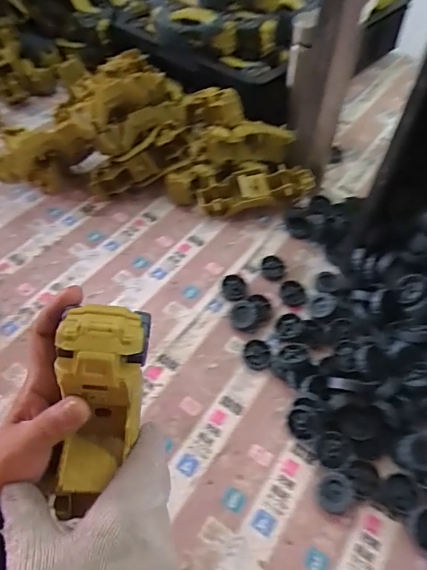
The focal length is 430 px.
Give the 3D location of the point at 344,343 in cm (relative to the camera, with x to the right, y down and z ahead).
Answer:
(16.2, 7.3, 53.9)

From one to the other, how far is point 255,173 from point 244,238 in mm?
105

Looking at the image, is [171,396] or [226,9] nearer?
[171,396]

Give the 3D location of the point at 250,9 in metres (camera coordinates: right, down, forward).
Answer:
(0.069, -0.516, 0.812)

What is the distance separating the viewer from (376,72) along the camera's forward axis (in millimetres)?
1047

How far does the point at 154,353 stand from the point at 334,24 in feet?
1.557

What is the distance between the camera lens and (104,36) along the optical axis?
0.986 meters

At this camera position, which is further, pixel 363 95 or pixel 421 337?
pixel 363 95

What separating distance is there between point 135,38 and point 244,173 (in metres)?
0.495

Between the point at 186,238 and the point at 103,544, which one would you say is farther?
the point at 186,238

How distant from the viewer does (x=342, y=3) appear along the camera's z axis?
0.514 m

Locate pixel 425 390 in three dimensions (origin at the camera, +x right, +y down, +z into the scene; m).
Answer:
(0.237, 0.118, 0.485)

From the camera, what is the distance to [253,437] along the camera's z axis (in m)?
0.487

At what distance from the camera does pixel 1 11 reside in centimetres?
101.2

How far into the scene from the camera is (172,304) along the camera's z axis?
594 millimetres

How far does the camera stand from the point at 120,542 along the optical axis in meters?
0.266

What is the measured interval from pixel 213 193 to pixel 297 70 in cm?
26.3

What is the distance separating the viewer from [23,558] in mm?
260

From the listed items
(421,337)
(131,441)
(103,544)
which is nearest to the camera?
(103,544)

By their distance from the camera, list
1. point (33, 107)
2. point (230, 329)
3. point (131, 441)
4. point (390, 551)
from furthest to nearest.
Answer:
1. point (33, 107)
2. point (230, 329)
3. point (390, 551)
4. point (131, 441)

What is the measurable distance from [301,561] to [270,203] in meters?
0.481

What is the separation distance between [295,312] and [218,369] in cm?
13.0

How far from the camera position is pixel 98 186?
0.731 m
